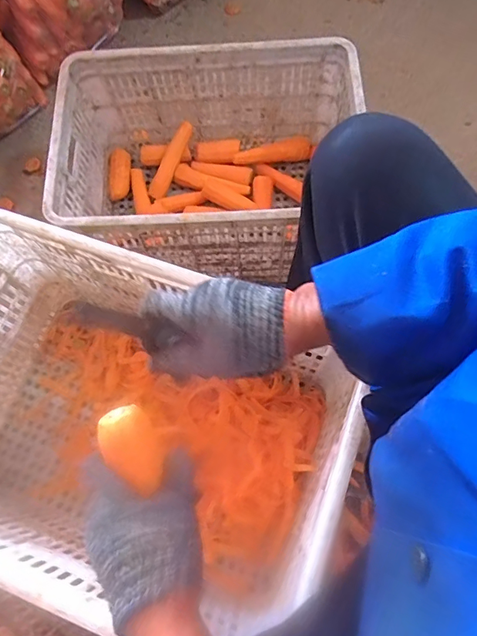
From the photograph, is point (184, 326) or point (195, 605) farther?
point (184, 326)

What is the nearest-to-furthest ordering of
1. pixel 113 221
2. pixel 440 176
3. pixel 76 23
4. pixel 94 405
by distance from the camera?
pixel 440 176 → pixel 113 221 → pixel 94 405 → pixel 76 23

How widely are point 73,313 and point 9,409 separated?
0.220 metres

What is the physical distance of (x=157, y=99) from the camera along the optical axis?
36.30 inches

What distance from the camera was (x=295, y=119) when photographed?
0.967m

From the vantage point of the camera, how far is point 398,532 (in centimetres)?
29.4

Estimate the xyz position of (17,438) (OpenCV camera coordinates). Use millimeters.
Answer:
(-417, 227, 844)

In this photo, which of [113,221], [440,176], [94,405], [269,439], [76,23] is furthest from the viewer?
[76,23]

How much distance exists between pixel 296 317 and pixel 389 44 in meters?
1.187

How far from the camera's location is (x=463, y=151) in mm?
1020

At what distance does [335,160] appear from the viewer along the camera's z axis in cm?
43.7

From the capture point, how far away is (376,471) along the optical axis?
1.100 feet

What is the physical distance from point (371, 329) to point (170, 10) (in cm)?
130.5

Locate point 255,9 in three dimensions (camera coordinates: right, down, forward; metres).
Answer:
(0.047, -0.875, 1.265)

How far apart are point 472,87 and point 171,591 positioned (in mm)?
1271

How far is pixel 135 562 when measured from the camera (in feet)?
1.001

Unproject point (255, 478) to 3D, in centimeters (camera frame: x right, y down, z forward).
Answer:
(2.8, 27.1, 75.3)

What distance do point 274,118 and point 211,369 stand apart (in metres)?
0.779

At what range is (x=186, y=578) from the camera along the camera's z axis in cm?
30.7

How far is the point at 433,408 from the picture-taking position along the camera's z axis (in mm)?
271

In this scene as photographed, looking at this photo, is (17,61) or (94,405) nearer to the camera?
(94,405)

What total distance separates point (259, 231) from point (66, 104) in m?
0.426
